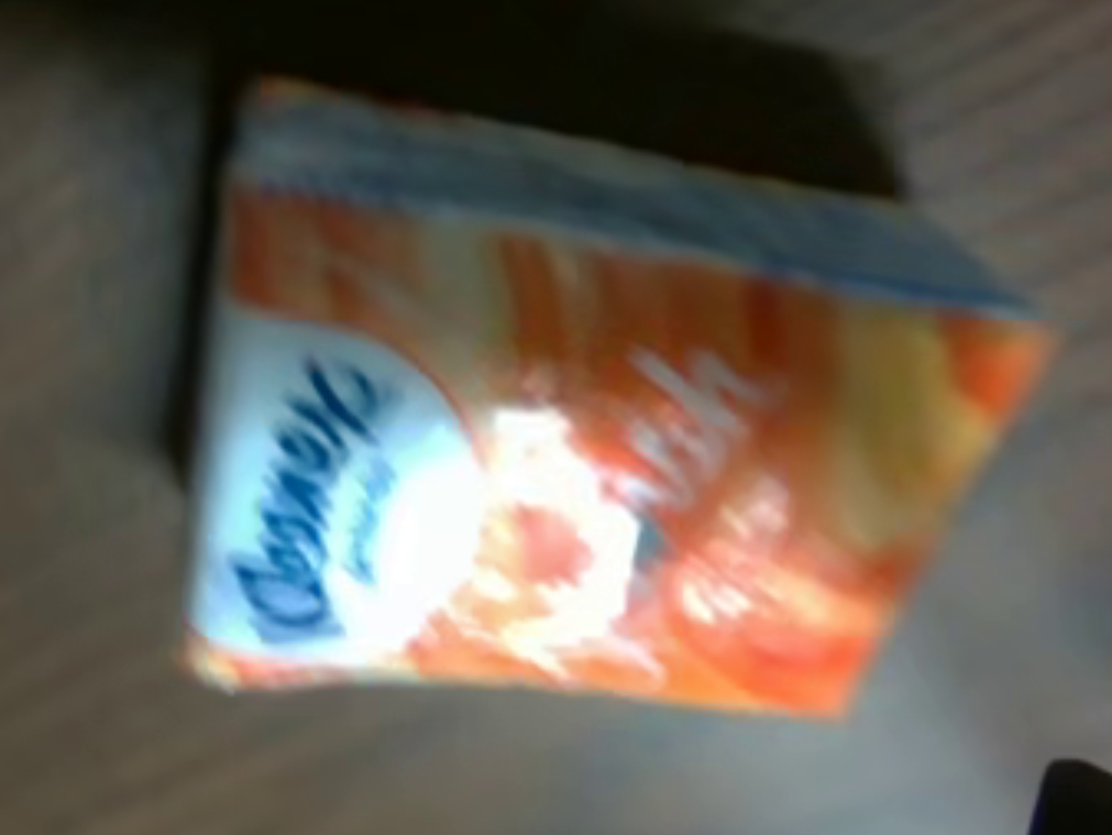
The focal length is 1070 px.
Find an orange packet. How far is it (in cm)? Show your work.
Position in the image: (621, 381)
Edges: (208, 380), (983, 455)
Size in pixels = sqrt((983 - 208)**2 + (455 - 380)**2) = 779 px
Real size ~ 7.1 cm
Depth = focal length * real size / size in pixels = 1070 * 7.1 / 779 = 9.8 cm
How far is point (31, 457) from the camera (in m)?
0.124
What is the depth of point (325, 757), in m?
0.159
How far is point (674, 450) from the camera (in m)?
0.096
